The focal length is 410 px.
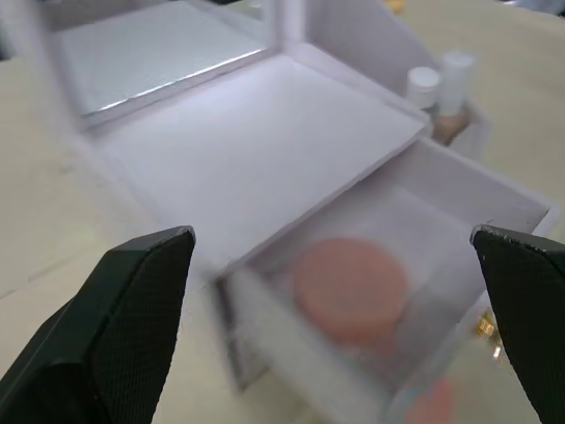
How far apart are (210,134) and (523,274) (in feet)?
0.614

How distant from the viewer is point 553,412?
69 mm

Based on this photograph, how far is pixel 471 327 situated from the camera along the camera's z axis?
0.513ft

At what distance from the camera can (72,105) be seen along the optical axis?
8.43 inches

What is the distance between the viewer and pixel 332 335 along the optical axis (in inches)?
6.76

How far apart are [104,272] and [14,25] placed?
160 millimetres

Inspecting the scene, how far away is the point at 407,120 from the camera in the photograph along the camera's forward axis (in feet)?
0.772

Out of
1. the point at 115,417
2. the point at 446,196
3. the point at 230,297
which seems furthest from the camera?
the point at 446,196

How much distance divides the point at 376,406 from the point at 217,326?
3.06 inches

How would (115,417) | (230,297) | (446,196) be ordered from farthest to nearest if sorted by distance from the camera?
1. (446,196)
2. (230,297)
3. (115,417)

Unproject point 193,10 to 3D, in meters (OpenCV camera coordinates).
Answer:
(-0.065, -0.148, 0.298)

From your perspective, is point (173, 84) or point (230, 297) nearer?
point (230, 297)

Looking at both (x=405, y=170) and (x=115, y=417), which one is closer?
(x=115, y=417)

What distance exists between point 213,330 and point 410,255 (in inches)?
4.30

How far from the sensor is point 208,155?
22.0 cm

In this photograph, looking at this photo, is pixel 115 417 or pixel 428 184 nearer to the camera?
pixel 115 417

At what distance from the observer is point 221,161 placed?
8.49 inches

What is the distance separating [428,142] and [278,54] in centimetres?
12.7

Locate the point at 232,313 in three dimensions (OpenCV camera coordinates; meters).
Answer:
(-0.023, 0.046, 0.186)

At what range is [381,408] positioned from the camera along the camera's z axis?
13.2 centimetres

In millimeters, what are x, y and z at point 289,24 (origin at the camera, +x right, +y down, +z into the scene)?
(5, -126, 269)

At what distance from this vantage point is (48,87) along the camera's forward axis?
0.196 metres

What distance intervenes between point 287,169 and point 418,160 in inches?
3.22
